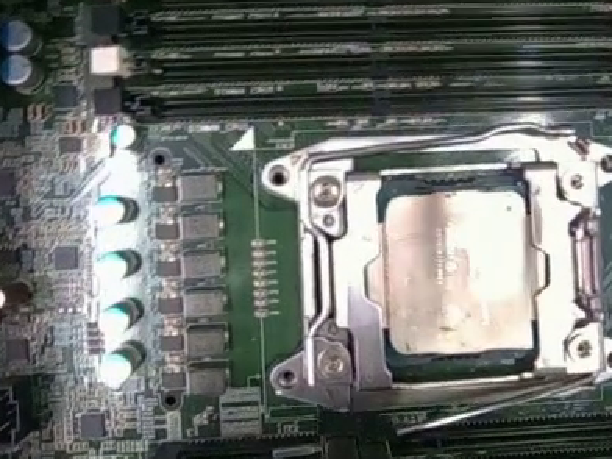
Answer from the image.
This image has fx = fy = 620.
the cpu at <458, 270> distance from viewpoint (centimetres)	16.8
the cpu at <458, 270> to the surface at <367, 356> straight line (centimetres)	3.4
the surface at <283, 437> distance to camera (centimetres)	17.4
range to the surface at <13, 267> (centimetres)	17.0
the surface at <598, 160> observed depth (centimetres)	17.5
